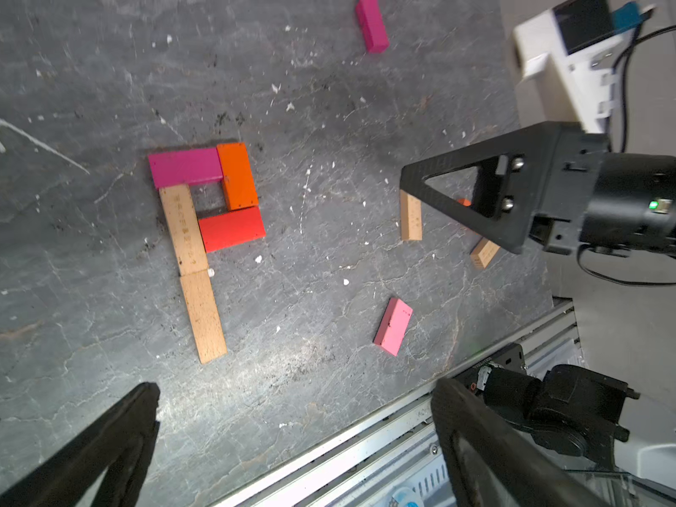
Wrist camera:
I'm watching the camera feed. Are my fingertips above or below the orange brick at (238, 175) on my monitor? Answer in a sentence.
The fingertips appear below the orange brick at (238, 175) in the shot.
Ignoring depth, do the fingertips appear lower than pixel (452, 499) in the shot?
No.
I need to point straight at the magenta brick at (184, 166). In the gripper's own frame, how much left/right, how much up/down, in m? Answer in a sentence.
The in-plane displacement from the gripper axis to the magenta brick at (184, 166) amounts to 0.101 metres to the left and 0.029 metres up.
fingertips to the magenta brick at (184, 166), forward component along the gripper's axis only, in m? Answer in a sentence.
The gripper's remaining advance to be level with the magenta brick at (184, 166) is 0.196 metres.
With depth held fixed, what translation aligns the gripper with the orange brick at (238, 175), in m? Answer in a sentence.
The horizontal and vertical correction to target the orange brick at (238, 175) is 0.057 metres to the left and 0.017 metres up.
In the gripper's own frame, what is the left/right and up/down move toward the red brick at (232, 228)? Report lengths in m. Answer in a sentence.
The sideways and vertical offset from the gripper's axis to the red brick at (232, 228) is 0.061 metres to the left and 0.023 metres down.
